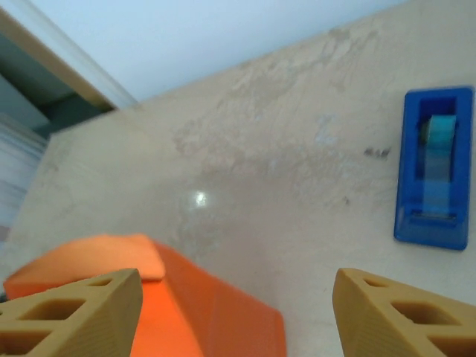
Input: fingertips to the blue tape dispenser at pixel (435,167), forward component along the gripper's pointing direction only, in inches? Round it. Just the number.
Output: 7
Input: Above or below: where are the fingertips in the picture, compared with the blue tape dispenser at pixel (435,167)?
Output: below
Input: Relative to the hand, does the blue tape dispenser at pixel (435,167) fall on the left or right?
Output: right
